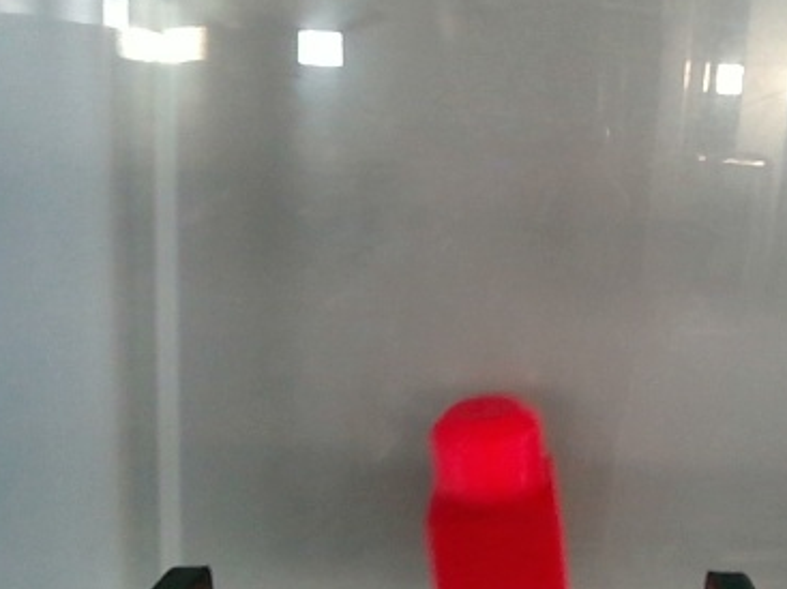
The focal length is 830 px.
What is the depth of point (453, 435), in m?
0.192
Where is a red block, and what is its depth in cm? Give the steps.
Location: (500, 534)
Opposite edges: (426, 534), (561, 520)
Size in pixels = √((561 - 426)² + (534 - 520)²) = 136 px
Physical size ≈ 3.0 cm
Distance from the camera = focal length · physical size / size in pixels = 830 · 3.0 / 136 = 18.3 cm
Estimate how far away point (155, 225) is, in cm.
20.5
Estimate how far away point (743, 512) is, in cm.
21.8
